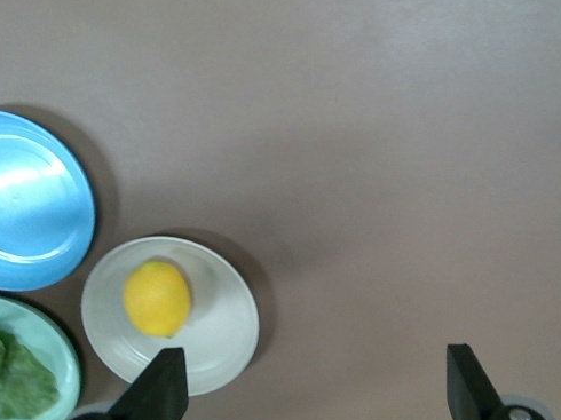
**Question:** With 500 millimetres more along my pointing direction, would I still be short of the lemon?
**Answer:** No.

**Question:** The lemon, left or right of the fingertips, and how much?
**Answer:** Left 181 millimetres.

